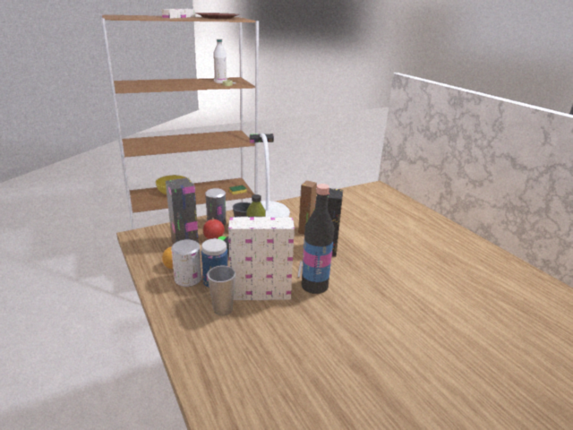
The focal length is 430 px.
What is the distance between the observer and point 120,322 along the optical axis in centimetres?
236.5

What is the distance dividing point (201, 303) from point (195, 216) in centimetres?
30.0

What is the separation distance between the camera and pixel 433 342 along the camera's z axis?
101.3cm

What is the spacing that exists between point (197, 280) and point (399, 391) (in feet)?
1.93

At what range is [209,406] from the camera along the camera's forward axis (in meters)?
0.84

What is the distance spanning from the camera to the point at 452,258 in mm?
1345

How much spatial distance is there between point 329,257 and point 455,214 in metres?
0.67

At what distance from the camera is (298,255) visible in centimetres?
132.6

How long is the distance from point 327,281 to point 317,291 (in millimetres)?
38

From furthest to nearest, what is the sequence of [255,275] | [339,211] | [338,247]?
[338,247]
[339,211]
[255,275]

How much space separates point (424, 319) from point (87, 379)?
166.5 centimetres

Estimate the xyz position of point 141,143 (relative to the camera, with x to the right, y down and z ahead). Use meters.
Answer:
(-0.761, -0.372, 2.244)

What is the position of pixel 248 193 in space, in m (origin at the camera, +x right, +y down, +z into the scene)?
(-0.219, -0.126, 2.470)

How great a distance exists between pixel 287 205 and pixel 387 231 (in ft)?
1.27

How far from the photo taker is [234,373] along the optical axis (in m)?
0.91

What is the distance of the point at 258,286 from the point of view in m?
1.11

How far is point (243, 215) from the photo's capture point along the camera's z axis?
55.20 inches

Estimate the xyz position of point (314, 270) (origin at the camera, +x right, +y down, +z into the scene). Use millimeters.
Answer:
(74, 147, 1126)

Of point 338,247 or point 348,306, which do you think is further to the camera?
point 338,247

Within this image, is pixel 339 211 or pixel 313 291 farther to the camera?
pixel 339 211

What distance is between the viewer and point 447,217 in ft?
5.22

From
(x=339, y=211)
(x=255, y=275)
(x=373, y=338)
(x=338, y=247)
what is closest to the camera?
(x=373, y=338)
